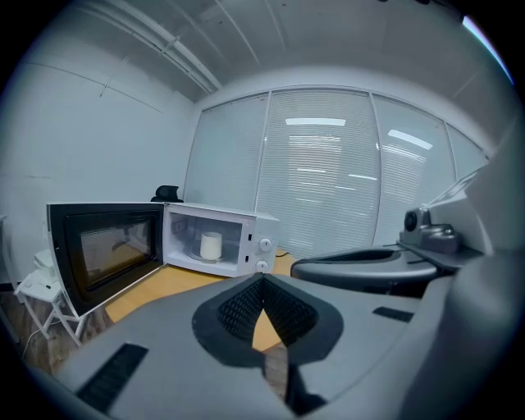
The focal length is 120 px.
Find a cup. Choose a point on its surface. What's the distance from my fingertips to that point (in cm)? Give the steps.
Where the fingertips would meet: pixel (271, 267), depth ≈ 11.0 cm
Cup: pixel (211, 245), depth ≈ 45.1 cm
Ahead = object depth − fingertip depth = 45.1 − 11.0 = 34.1 cm
Right of the fingertips ≈ -20.8 cm
Down from the fingertips ≈ 8.4 cm
Distance = √(ahead² + right² + down²) = √(34.1² + (-20.8)² + 8.4²) = 40.8 cm
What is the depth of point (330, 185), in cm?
100.2
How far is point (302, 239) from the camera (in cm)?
108.0
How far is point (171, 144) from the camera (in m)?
1.524
